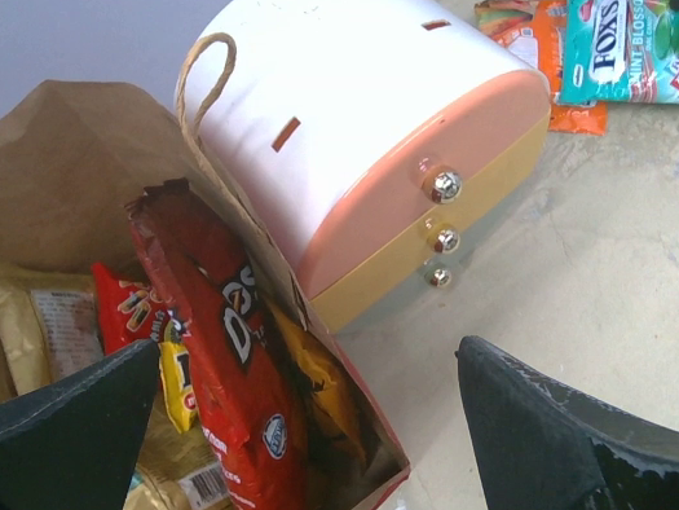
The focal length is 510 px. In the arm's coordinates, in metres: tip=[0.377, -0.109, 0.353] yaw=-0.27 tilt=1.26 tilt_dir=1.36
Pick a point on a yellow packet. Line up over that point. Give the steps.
Yellow packet: at (42, 311)
Spot straight below the gripper: (387, 443)
Offset right in the image ≈ -0.223 m
Offset up in the image ≈ 0.076 m
Image right, in the arm's axes = (cos(yaw), sin(yaw)) = (cos(-0.27), sin(-0.27)) = (0.964, -0.267)
Image up, in the arm's axes = (-sin(yaw), cos(yaw)) = (0.267, 0.964)
Move = offset right × image right + offset up × image up = -0.223 × (0.964, -0.267) + 0.076 × (0.267, 0.964) = (-0.195, 0.133) m
Goal = tip + move = (0.377, -0.109) + (-0.195, 0.133) = (0.182, 0.024) m
Length of the move = √((-0.195)² + 0.133²) = 0.236 m
Lined up before the move (within 0.02 m)? 0.236 ≥ 0.02, so no
